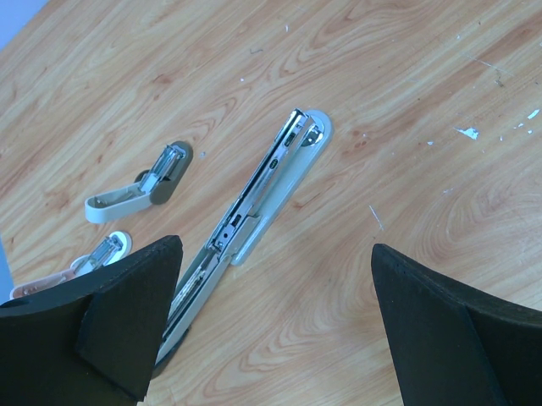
What distance separates the surface at (x=401, y=326) from the camera?
4.4 in.
What distance separates the long silver stapler at (x=254, y=203) from the camera?
10.8 in.
What distance separates the surface at (x=123, y=350) from the camera?
3.8 in.
What distance separates the surface at (x=261, y=242) from the camera?
11.5 in.
What distance separates the surface at (x=335, y=307) from the camera?
10.3 in.
What distance separates the surface at (x=116, y=31) from the camera?
15.6 in.
